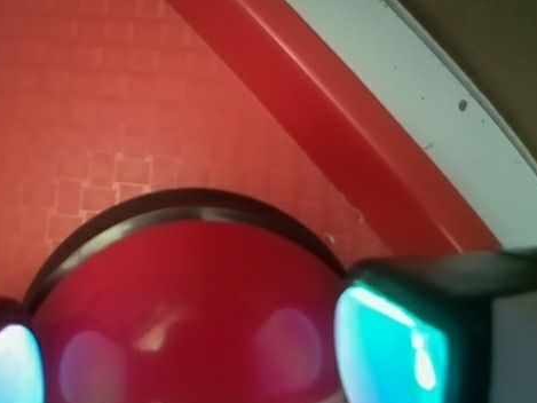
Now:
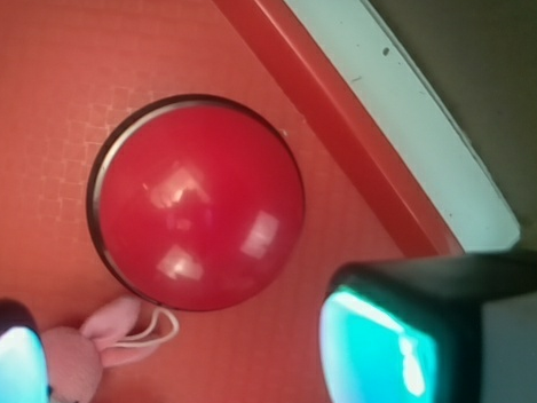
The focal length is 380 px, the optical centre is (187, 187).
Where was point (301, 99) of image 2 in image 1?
[356, 187]
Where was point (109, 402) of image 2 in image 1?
out of view
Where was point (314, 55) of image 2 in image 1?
[378, 122]
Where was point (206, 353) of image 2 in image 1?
out of view
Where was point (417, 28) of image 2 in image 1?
[510, 70]
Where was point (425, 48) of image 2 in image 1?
[521, 99]
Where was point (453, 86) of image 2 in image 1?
out of view
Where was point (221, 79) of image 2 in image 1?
[227, 163]
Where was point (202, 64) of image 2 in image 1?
[195, 142]
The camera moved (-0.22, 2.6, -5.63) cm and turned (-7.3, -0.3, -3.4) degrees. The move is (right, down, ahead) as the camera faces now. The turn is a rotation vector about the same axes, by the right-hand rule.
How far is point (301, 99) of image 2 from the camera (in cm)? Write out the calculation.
Same point in image 1: (356, 187)
Lens distortion: small
Without the rotation = (356, 187) rotated by (7.3, 0.3, 3.4) degrees = (361, 149)
Disparity in x = 361 - 301 = 60 px
Pixels from centre = 361 - 187 = 174 px
Depth = (focal length · move right - pixels from centre · move ahead) / disparity = (380 · (-0.22) - 174 · (-5.63)) / 60 = (-83.6 - (-979.62)) / 60 = 896.02 / 60 = 14.9 cm
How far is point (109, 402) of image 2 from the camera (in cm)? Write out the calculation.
Same point in image 1: out of view, so can't triangulate
Estimated depth ≈ 15.7 cm
